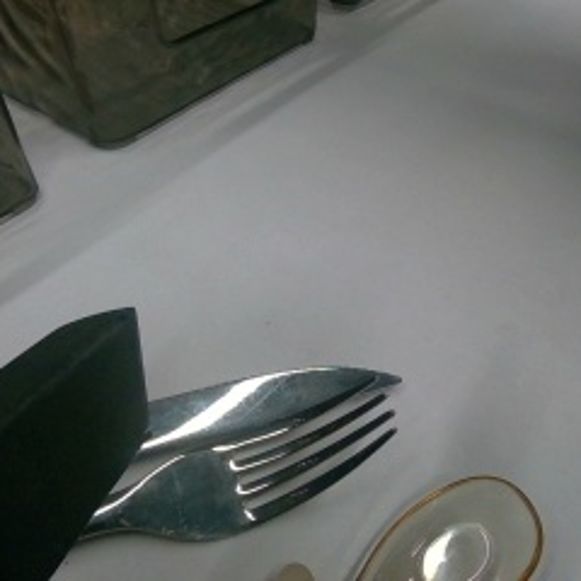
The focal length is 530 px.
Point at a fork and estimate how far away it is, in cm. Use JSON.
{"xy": [190, 502], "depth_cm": 12.5}
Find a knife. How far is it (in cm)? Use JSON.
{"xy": [221, 415], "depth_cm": 14.2}
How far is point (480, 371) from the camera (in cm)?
16.4
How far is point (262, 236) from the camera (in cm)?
19.2
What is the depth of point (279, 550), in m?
0.123
